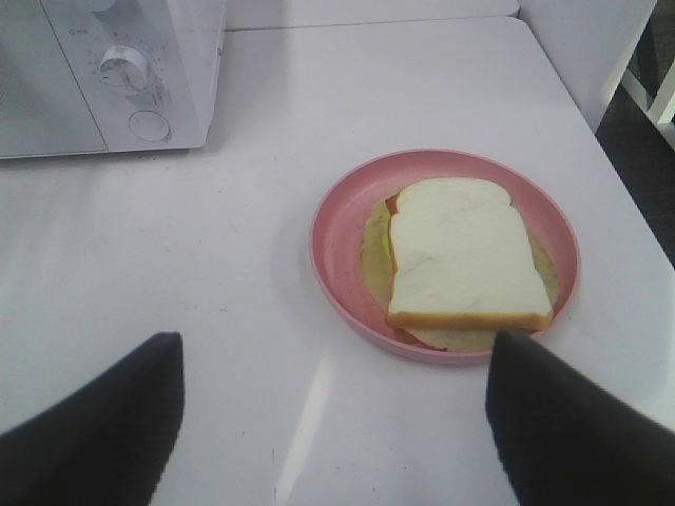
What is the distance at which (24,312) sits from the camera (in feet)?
1.371

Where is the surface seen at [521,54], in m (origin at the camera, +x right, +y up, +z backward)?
(0.222, 0.215, -0.641)

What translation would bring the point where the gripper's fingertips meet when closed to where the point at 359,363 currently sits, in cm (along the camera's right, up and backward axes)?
(1.5, -6.4, -26.3)

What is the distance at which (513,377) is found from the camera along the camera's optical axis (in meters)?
0.107

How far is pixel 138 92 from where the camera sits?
0.442 meters

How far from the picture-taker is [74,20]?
408 mm

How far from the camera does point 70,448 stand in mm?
72

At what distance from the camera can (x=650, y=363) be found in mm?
381

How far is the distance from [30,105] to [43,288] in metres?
0.163

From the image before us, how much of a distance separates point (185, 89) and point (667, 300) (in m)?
0.431

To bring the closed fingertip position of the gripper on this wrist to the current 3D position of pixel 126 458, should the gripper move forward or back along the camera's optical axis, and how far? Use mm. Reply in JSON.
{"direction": "back", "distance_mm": 31}

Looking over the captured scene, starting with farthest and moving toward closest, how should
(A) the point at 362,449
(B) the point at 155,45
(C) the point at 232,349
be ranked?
(B) the point at 155,45, (C) the point at 232,349, (A) the point at 362,449

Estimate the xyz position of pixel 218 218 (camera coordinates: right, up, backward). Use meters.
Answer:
(-0.108, 0.013, -0.476)

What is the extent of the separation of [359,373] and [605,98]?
413 millimetres

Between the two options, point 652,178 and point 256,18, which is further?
point 652,178

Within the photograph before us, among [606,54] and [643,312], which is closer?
[643,312]

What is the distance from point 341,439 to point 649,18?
477 millimetres

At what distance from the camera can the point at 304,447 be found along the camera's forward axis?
346mm

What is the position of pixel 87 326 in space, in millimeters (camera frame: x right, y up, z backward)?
(-193, -72, -408)

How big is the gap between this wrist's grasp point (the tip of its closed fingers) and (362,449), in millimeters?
250

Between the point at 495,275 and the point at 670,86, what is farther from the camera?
the point at 670,86

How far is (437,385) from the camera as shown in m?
0.371

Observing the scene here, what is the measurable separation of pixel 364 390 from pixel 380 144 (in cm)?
26.2

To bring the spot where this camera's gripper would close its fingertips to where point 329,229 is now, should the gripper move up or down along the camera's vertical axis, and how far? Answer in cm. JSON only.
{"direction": "up", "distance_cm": 3.4}

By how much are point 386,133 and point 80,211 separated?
30.5cm

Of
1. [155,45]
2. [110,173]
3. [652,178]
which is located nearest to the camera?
[155,45]

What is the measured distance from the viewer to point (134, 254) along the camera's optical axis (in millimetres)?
452
